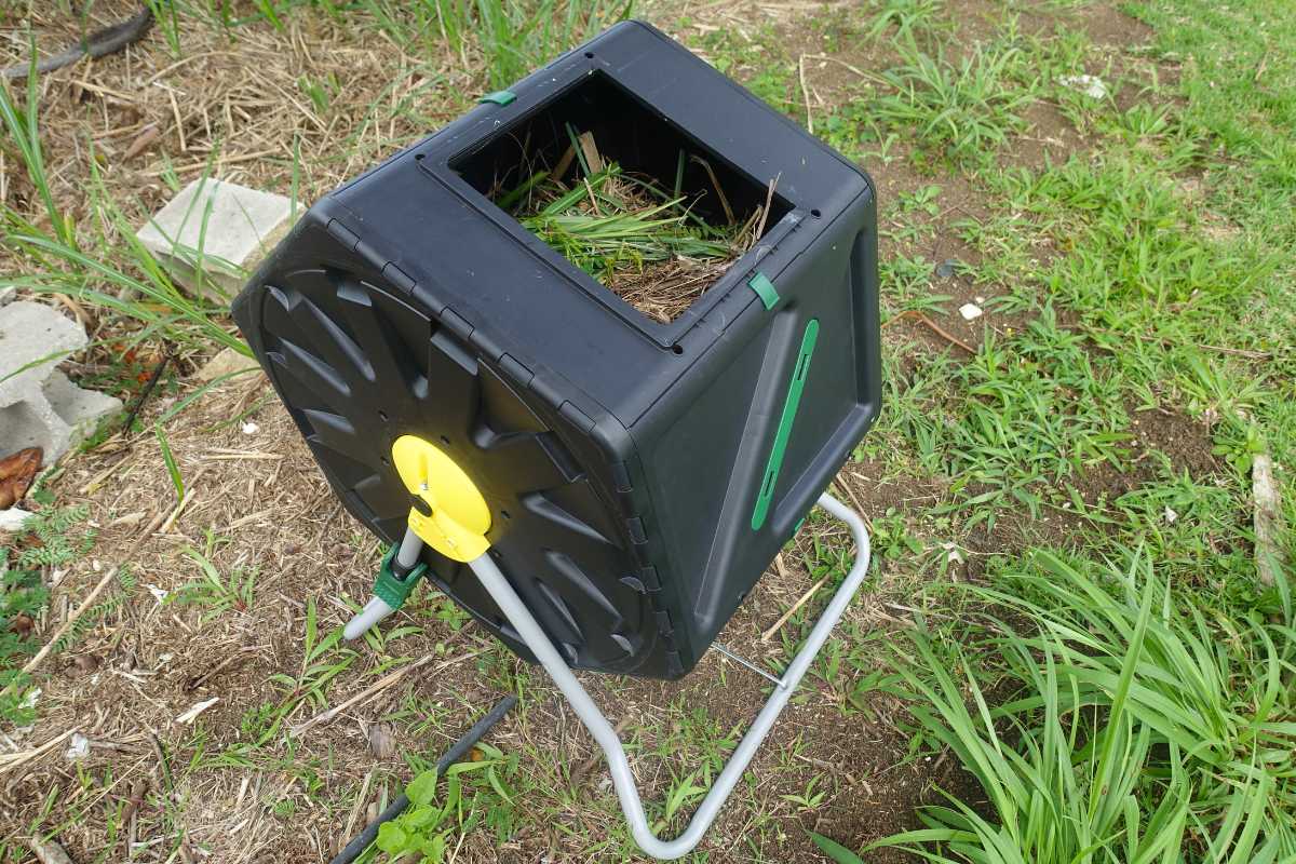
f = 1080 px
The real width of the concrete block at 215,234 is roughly 19 cm.
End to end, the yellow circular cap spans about 13 cm.
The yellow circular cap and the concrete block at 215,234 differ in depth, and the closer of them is the yellow circular cap.
